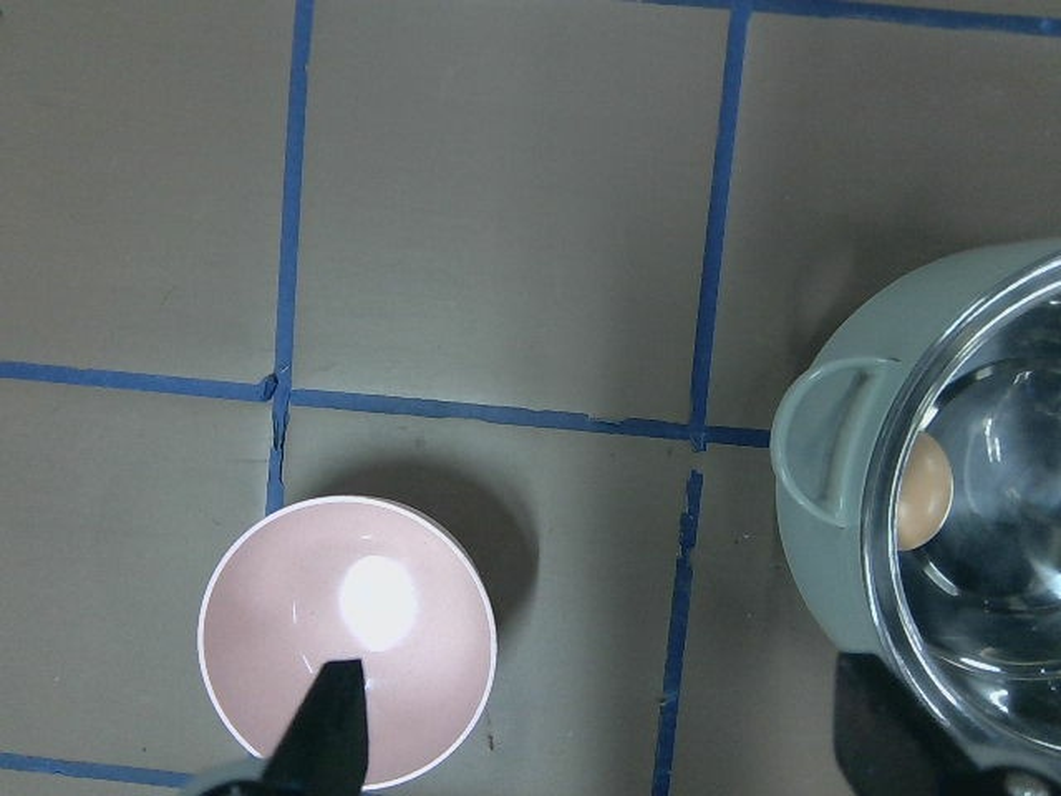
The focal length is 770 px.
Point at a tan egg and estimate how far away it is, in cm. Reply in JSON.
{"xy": [925, 488], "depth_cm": 36.0}
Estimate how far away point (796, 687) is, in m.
0.45
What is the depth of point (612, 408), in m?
0.44
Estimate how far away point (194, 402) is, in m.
0.45
